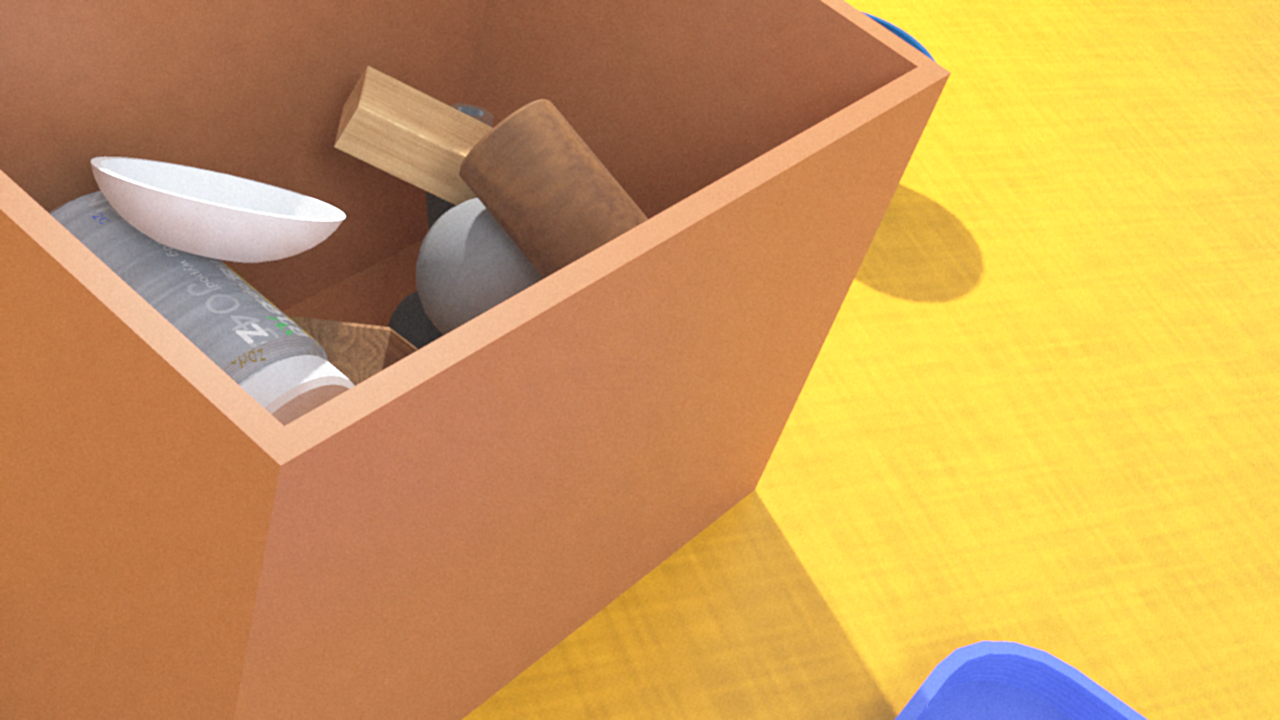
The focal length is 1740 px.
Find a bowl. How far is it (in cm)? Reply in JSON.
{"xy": [209, 219], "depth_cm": 51.2}
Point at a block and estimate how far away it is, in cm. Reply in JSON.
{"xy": [409, 135], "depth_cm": 62.2}
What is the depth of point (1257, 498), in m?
0.82
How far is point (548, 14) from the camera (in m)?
0.69
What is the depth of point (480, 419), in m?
0.47
